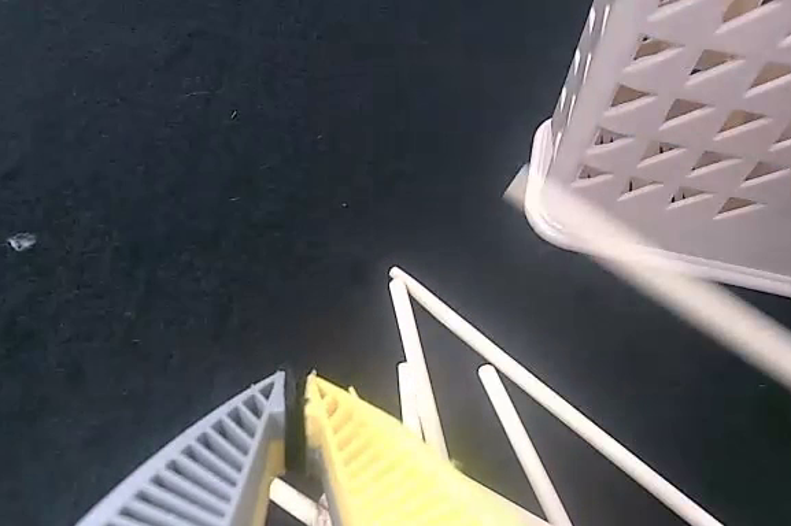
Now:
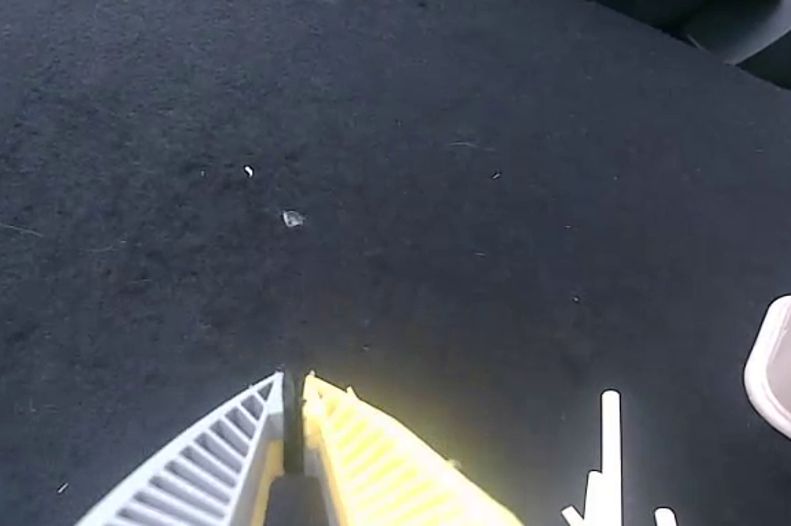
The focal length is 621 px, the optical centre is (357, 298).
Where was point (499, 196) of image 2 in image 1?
[243, 133]
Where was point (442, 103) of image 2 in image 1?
[159, 61]
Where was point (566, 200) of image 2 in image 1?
[312, 112]
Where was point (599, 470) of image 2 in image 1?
[405, 360]
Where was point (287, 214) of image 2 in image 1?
[15, 239]
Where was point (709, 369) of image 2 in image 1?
[488, 220]
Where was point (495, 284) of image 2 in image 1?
[260, 222]
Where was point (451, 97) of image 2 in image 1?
[168, 52]
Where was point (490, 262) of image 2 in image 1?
[249, 203]
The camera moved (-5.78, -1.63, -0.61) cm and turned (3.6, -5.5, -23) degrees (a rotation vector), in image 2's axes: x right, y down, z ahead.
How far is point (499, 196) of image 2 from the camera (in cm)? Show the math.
In image 1: (243, 133)
Lens distortion: small
Without the rotation = (243, 133) rotated by (-3.6, 5.5, 23) degrees = (367, 155)
Disparity in x = 367 − 499 = -132 px
Pixels from centre = 367 − 357 = 10 px
Depth = (focal length × move right − pixels from centre × move ahead) ÷ disparity = (621 × (-5.78) − 10 × (-0.61)) ÷ (-132) = (-3589.38 − (-6.1)) ÷ (-132) = -3583.28 ÷ (-132) = 27.1 cm
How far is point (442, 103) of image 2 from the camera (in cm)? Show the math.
In image 1: (159, 61)
Lens distortion: small
Without the rotation = (159, 61) rotated by (-3.6, 5.5, 23) degrees = (320, 64)
Disparity in x = 320 − 442 = -122 px
Pixels from centre = 320 − 357 = -37 px
Depth = (focal length × move right − pixels from centre × move ahead) ÷ disparity = (621 × (-5.78) − (-37) × (-0.61)) ÷ (-122) = (-3589.38 − 22.57) ÷ (-122) = -3611.95 ÷ (-122) = 29.6 cm
